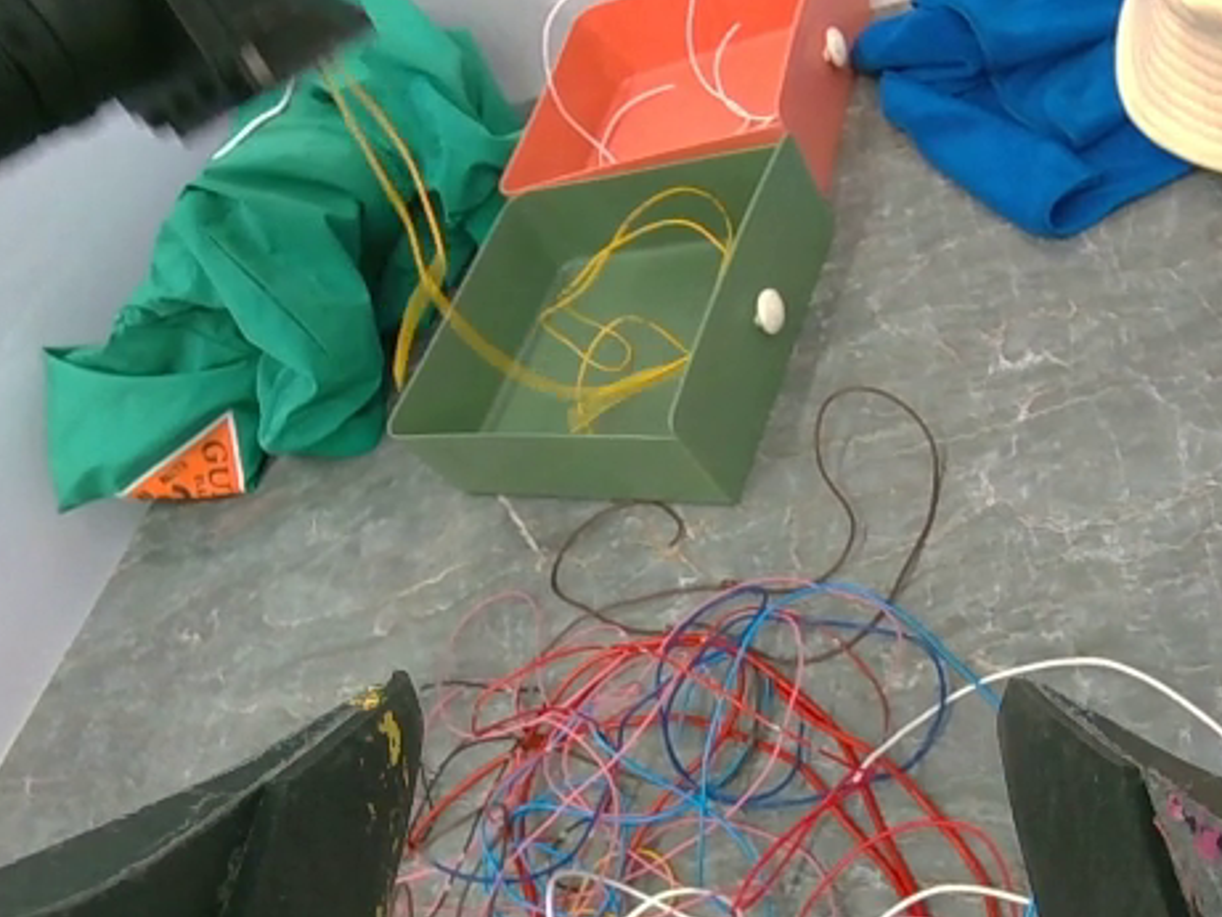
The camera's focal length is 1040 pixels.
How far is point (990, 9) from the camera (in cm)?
53.3
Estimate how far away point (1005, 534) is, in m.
0.424
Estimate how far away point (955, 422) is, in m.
0.464
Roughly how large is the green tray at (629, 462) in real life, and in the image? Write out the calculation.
Actual size ≈ 19.6 cm
Edges: (553, 495), (668, 164)
Size in pixels = √((668 - 553)² + (495 - 164)²) = 350 px
